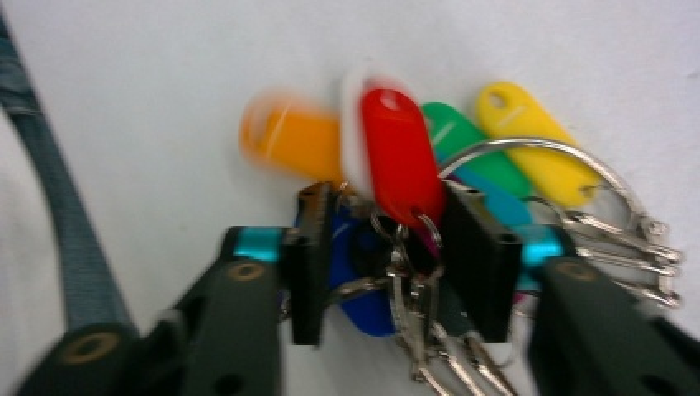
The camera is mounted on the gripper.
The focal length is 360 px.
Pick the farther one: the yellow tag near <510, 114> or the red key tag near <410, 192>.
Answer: the yellow tag
